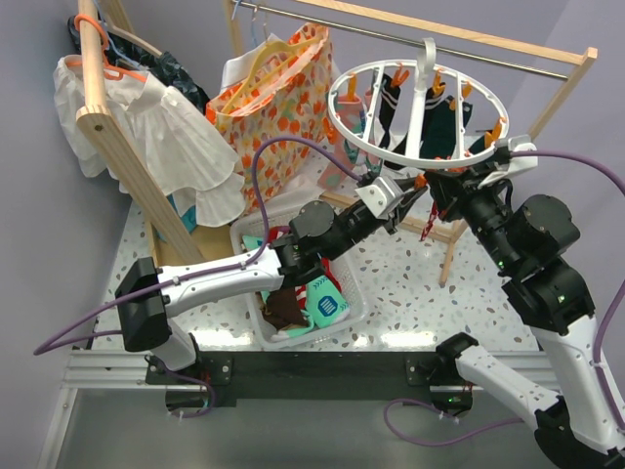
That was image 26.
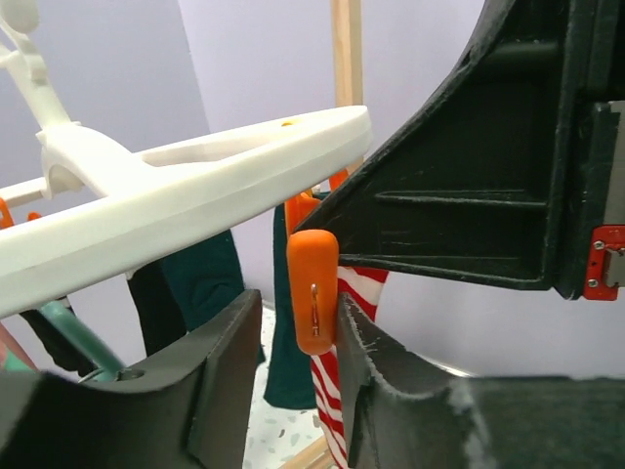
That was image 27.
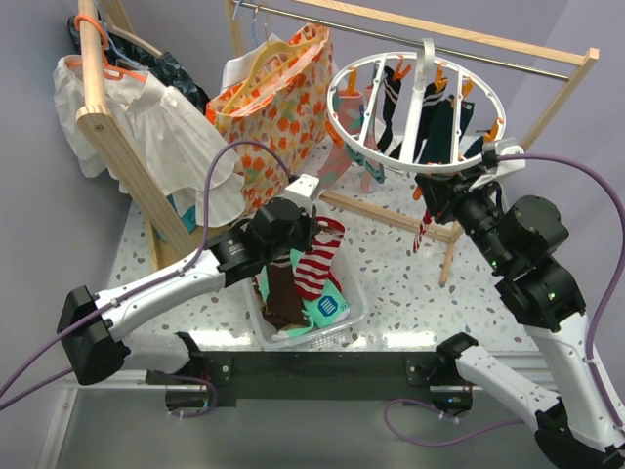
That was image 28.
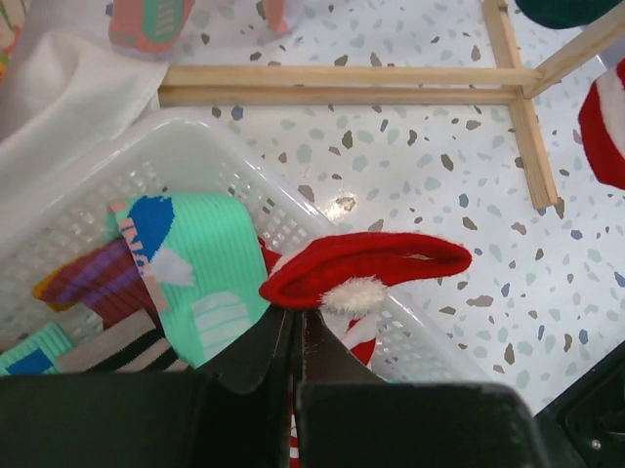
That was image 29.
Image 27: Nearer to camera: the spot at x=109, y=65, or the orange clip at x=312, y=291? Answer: The orange clip at x=312, y=291 is in front.
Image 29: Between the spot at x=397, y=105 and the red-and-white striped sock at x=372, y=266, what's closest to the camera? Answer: The red-and-white striped sock at x=372, y=266 is in front.
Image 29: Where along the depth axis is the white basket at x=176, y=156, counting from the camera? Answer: The camera is 26.6 cm from the white basket at x=176, y=156.
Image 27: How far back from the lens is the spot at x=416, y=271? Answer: 12.4 cm, roughly.
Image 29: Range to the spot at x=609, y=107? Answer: 22.1 cm or so.
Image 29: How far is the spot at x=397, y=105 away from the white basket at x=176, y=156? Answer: Roughly 25.8 cm.
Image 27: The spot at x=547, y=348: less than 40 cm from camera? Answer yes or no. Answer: No
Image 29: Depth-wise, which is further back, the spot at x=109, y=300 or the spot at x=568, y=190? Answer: the spot at x=568, y=190
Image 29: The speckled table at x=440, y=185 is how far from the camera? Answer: I'd say 40.8 cm.
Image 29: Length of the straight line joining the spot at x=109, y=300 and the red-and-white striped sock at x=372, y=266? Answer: 23.0 cm or so.
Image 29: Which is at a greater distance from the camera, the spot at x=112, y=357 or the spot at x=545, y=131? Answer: That would be the spot at x=545, y=131.
